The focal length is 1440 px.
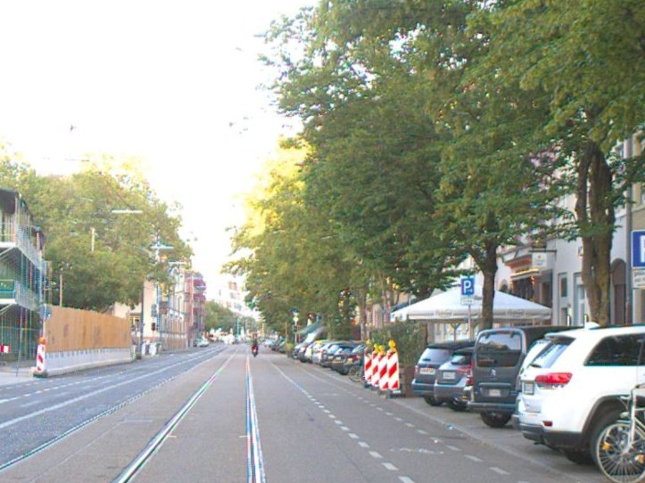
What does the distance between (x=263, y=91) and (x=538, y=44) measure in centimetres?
1678

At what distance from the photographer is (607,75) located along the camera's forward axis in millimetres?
17414

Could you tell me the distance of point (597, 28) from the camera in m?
16.9

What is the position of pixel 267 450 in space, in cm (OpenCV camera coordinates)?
(-77, 277, 1992)

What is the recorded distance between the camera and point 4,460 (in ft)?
59.7

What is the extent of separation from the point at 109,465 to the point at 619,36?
8.02m

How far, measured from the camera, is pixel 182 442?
70.6 ft

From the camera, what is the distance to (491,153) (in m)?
26.4

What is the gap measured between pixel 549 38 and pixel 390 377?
73.8 feet

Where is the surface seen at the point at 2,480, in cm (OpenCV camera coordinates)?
(-347, 247, 1541)

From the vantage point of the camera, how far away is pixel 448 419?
2915 cm

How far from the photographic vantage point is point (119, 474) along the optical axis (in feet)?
53.1

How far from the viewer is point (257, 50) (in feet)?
118

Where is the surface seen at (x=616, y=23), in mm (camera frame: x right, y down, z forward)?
(3370, -2379, 16829)

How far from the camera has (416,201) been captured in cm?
4495
